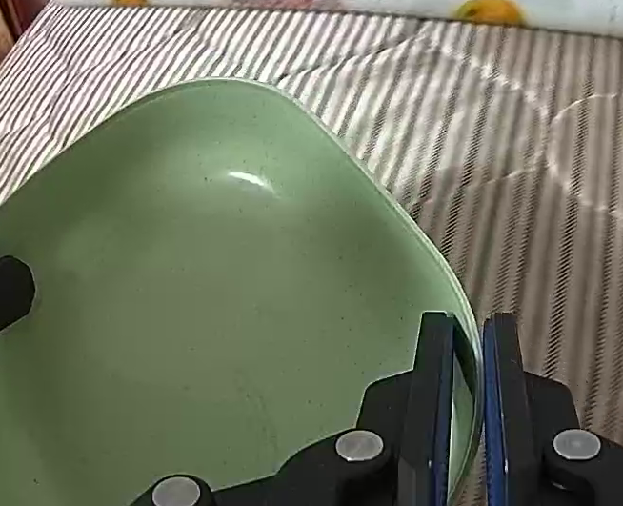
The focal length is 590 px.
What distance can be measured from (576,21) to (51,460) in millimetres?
297

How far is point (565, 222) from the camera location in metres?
0.22

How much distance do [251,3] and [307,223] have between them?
8.71 inches

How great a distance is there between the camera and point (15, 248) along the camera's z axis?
0.18 meters

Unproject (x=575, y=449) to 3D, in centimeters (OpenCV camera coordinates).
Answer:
(3.5, 2.9, 7.2)

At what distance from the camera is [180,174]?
18.6 cm

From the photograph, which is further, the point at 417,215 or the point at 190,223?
the point at 417,215

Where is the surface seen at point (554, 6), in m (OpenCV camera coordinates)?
(0.119, -0.125, 0.257)

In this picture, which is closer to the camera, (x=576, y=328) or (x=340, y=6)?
(x=576, y=328)

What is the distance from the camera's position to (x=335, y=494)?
0.07 m

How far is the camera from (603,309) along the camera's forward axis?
0.20 m

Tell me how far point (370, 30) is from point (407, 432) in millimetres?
269

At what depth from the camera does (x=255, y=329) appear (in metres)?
0.16

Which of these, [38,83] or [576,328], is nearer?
[576,328]

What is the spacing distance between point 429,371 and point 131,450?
103mm

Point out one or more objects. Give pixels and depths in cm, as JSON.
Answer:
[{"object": "striped bed", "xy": [599, 143], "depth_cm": 23.5}, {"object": "green plate", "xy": [209, 276], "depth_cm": 17.4}]

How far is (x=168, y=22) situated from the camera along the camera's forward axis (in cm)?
36.3

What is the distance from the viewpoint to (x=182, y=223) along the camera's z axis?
0.603 feet
